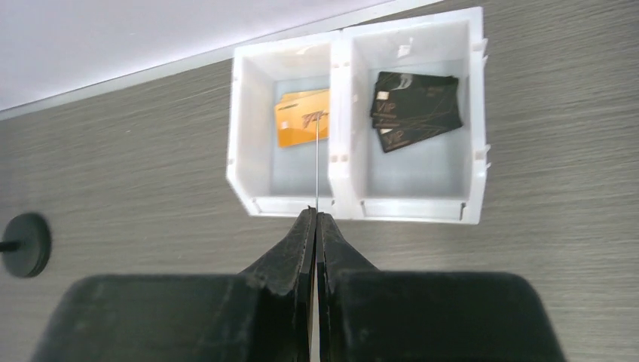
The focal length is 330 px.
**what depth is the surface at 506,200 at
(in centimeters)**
Approximately 31.7 cm.

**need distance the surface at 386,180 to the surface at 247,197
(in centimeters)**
I'd say 15.3 cm.

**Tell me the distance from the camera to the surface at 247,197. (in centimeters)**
About 35.7 cm from the camera.

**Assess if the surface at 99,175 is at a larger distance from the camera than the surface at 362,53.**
yes

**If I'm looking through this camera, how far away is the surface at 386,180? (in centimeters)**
About 35.3 cm.

